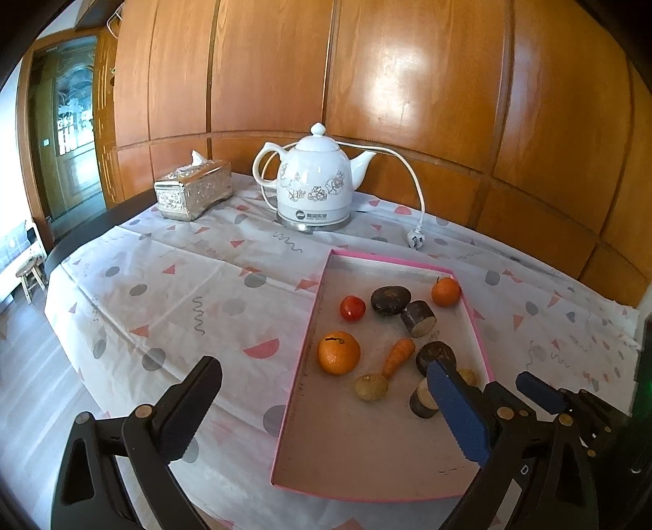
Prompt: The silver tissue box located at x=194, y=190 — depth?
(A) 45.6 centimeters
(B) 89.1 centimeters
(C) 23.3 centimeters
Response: A

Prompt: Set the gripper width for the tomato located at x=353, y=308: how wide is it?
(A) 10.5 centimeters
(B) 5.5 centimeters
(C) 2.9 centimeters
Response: C

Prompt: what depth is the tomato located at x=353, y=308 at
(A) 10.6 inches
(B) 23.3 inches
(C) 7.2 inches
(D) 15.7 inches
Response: A

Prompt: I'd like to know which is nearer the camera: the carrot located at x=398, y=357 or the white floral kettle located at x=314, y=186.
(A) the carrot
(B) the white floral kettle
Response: A

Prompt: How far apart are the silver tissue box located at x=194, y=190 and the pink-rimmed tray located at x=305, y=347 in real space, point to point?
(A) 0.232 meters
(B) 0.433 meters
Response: B

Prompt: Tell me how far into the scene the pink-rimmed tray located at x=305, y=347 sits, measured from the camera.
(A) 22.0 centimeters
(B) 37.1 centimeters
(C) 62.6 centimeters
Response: A

